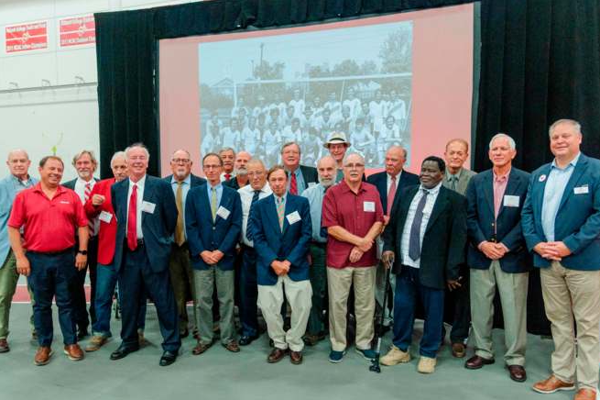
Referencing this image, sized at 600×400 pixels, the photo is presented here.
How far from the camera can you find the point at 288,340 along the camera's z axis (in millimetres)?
3330

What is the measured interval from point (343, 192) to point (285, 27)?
2.98m

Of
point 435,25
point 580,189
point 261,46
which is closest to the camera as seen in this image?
point 580,189

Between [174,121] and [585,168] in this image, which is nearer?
[585,168]

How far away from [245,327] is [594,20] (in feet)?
13.5

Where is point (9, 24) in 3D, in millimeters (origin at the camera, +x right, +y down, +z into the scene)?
(-5517, -3332, 7942)

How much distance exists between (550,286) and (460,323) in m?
0.91

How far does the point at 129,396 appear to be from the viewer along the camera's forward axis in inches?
108

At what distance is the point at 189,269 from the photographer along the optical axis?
12.4 feet

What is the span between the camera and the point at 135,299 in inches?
131

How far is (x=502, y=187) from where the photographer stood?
3105 mm

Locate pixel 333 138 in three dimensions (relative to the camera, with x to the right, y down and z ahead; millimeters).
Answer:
(309, -567, 3897)

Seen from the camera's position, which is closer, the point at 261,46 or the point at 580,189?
the point at 580,189

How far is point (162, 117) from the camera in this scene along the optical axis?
5.95 m

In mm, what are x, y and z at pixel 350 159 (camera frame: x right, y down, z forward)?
(379, -308, 3212)

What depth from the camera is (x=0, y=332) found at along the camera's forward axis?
3493 mm

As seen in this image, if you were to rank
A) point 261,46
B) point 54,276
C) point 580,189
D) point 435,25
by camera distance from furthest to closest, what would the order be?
point 261,46 → point 435,25 → point 54,276 → point 580,189

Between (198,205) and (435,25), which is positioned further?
(435,25)

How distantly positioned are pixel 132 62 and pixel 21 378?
4.38 m

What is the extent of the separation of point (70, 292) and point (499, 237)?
3258 mm

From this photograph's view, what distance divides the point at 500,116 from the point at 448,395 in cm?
272

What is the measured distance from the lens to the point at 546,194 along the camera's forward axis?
283 centimetres

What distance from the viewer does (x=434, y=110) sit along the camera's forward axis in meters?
4.70
